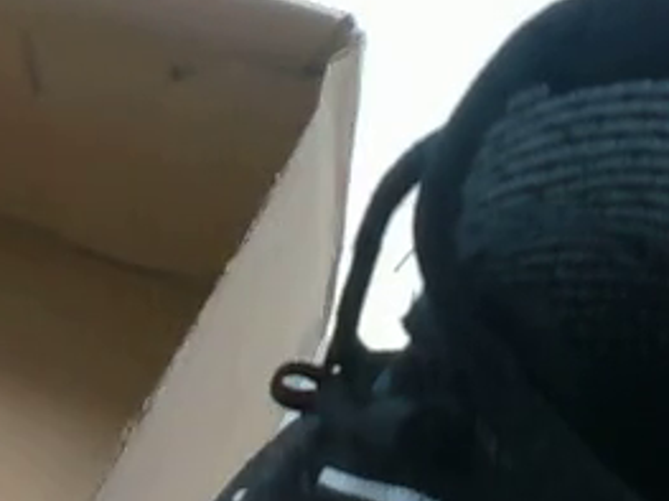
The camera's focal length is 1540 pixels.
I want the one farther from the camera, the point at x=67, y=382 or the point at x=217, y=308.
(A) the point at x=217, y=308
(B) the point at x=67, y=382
B

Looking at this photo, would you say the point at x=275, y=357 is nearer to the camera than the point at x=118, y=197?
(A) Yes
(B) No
A

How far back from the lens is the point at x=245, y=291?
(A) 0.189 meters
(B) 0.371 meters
B

